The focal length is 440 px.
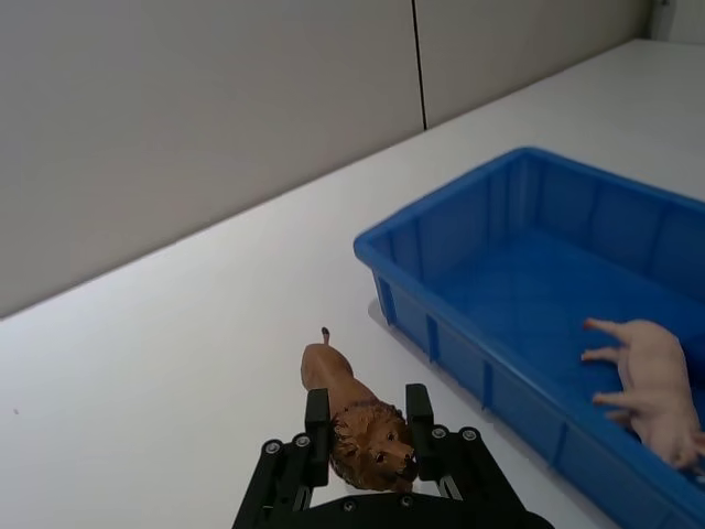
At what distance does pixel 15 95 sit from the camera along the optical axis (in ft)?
1.13

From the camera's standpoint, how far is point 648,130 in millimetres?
476

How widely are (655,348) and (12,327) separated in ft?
1.62

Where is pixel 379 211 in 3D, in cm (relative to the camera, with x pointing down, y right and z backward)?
(-4.8, 2.6, -44.4)

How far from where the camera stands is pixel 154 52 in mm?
384

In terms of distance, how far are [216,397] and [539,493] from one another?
0.678ft

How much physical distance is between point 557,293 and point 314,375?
0.21 meters

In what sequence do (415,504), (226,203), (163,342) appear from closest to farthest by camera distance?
(415,504) → (163,342) → (226,203)

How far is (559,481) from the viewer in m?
0.22

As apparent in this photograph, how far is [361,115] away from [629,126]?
1.011 ft

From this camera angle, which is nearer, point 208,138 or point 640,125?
point 208,138

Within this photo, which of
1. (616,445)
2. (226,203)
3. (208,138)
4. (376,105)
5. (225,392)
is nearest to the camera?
(616,445)

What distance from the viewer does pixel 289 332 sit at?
0.34m

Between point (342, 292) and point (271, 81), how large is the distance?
0.24 metres

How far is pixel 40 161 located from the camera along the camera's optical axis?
0.37 m

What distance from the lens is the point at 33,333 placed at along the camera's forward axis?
0.38 metres

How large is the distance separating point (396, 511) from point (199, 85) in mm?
414

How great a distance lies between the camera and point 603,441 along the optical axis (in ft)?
0.54

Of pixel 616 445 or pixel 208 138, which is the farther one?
pixel 208 138

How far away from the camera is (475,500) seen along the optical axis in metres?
0.13

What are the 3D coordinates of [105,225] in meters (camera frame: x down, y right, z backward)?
(-0.032, -0.246, -0.426)

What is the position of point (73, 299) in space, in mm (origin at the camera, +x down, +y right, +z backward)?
(39, -265, -406)

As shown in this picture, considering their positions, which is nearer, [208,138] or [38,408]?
[38,408]
